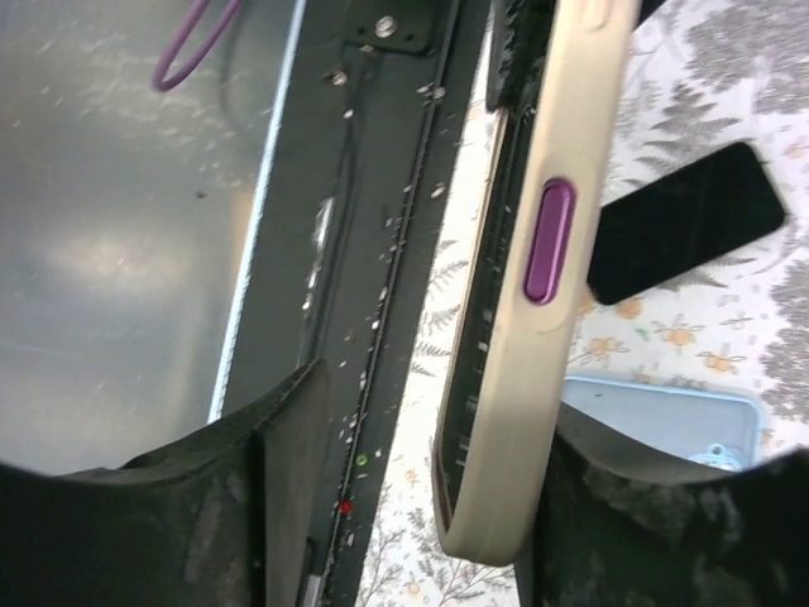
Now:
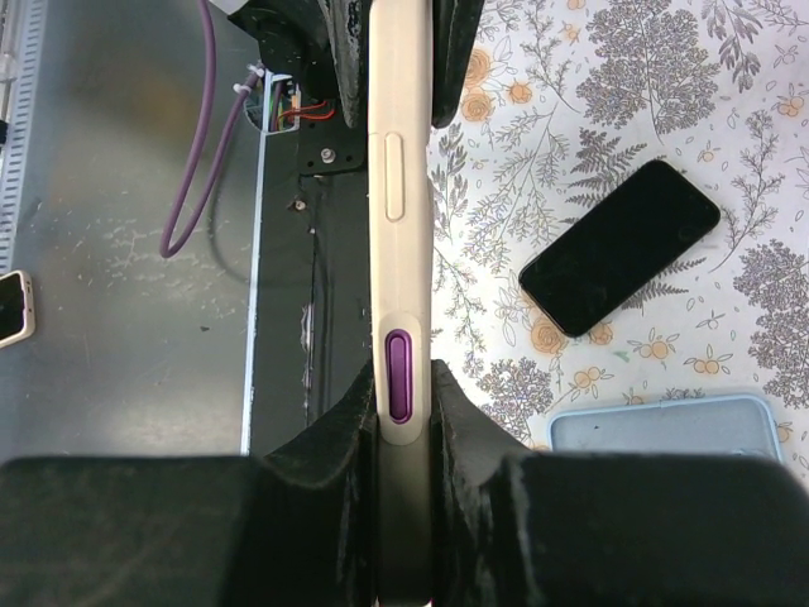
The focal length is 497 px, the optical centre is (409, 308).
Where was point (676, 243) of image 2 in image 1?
[734, 236]
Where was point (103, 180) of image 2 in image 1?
out of view
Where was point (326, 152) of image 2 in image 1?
[387, 21]
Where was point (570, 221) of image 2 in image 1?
[635, 184]
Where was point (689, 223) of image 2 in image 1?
[753, 219]
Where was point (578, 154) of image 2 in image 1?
[665, 110]
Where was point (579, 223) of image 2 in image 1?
[645, 188]
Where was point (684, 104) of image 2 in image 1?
[795, 85]
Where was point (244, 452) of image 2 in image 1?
[230, 338]
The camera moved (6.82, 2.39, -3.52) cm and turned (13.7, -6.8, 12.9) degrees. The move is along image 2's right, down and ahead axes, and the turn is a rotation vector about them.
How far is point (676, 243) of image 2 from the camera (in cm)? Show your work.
Same point in image 1: (734, 236)
Lens distortion: small
Corrected for the turn = (734, 236) rotated by (-13.7, 6.8, -12.9) degrees = (803, 271)
Parallax in x = 803 - 676 = 127 px
Pixels from centre = 803 - 409 = 394 px
Depth = (focal length * move right - pixels from centre * move ahead) / parallax = (497 * 6.82 - 394 * (-3.52)) / 127 = (3389.54 - (-1386.88)) / 127 = 4776.42 / 127 = 37.6 cm
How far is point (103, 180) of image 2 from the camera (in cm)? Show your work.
Same point in image 1: out of view, so can't triangulate
Estimated depth ≈ 56.0 cm
